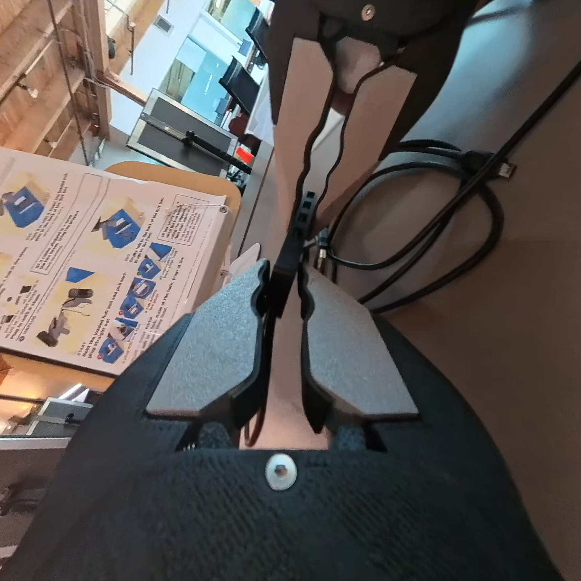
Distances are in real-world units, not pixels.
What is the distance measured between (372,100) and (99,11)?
20.076 feet

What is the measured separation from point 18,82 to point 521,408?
6134 millimetres

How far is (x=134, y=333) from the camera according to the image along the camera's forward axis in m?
0.328

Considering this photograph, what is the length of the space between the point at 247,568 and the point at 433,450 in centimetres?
4.2

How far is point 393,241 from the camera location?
8.09 inches

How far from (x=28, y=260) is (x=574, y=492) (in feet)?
1.783

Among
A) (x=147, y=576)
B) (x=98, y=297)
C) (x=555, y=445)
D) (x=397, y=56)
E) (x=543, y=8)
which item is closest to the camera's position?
(x=147, y=576)

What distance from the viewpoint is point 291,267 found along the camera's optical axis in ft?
0.415

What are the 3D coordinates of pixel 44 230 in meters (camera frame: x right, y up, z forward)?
(-0.360, 0.088, 0.376)

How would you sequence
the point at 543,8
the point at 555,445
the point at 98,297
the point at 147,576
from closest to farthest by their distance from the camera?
1. the point at 147,576
2. the point at 555,445
3. the point at 543,8
4. the point at 98,297

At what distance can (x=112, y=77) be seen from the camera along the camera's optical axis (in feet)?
15.719

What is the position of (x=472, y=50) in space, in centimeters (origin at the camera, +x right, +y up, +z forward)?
(14.1, 18.8, 20.8)

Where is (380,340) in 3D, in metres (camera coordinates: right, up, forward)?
(0.028, -0.016, 0.085)

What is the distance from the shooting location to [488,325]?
0.133 m

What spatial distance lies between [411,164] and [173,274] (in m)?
0.307

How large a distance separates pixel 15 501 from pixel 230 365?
82.6cm

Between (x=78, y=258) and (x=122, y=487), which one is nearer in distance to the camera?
(x=122, y=487)

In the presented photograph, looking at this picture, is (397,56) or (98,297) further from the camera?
(98,297)

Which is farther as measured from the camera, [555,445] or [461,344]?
[461,344]

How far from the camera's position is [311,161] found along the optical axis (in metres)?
0.413

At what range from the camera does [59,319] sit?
1.086 ft

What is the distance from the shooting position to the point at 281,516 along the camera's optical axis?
0.045 metres

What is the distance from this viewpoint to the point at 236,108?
9.948 ft
